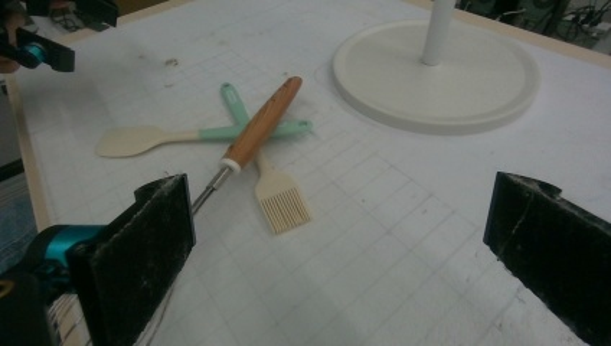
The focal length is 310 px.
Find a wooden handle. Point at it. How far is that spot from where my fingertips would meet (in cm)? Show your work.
Where the fingertips would meet: at (330, 190), depth: about 11.2 cm
Wooden handle: at (242, 150), depth: about 23.4 cm
Ahead = object depth - fingertip depth = 23.4 - 11.2 = 12.2 cm
Right of the fingertips: about -5.6 cm
Down from the fingertips: about -2.3 cm
Straight-line distance = sqrt(ahead^2 + right^2 + down^2) = sqrt(12.2^2 + (-5.6)^2 + (-2.3)^2) = 13.6 cm
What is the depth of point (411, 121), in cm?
27.5
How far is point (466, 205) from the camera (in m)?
0.227
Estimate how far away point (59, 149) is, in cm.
30.4
